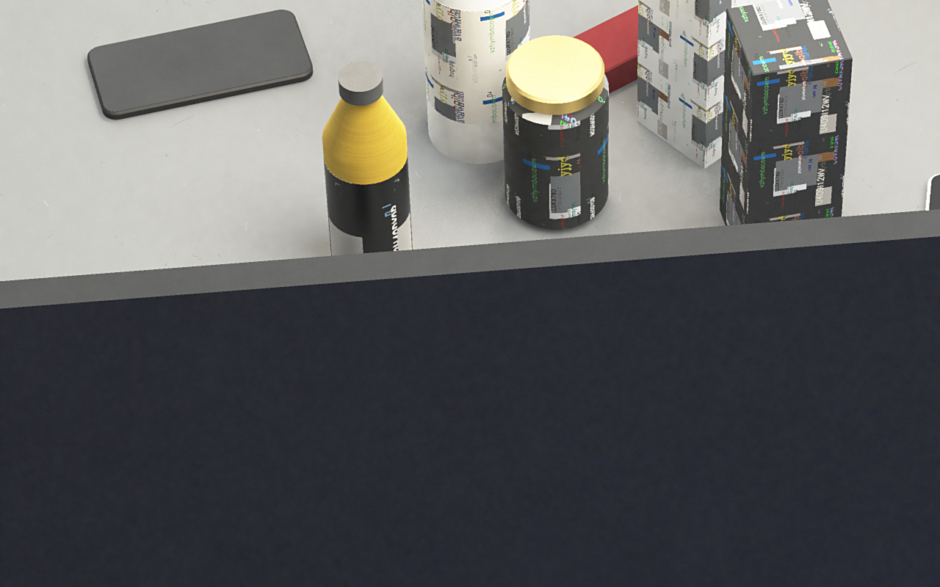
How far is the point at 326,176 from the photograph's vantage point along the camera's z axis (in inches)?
97.76

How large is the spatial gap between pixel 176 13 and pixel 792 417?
88.1 centimetres

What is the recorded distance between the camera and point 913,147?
8.623 ft

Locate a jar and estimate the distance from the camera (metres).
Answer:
(556, 132), 2.502 metres

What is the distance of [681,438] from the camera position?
202.3 centimetres

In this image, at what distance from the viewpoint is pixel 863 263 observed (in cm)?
193.1

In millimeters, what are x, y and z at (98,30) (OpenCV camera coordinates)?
(-282, -200, 2737)

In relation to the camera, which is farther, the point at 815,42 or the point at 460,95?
the point at 460,95

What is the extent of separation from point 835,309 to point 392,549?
0.303m

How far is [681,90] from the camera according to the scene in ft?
8.484

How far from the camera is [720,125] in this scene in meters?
2.600

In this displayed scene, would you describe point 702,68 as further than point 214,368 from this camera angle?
Yes

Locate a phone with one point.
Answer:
(199, 64)

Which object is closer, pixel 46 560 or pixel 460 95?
pixel 46 560

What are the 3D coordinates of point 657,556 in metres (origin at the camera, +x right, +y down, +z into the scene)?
(0.109, 0.153, 2.098)

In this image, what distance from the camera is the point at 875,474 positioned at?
2.060 meters

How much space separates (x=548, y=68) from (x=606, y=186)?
116 millimetres

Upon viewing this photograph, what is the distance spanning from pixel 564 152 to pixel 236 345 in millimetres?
624

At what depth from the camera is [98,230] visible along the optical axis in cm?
259.1
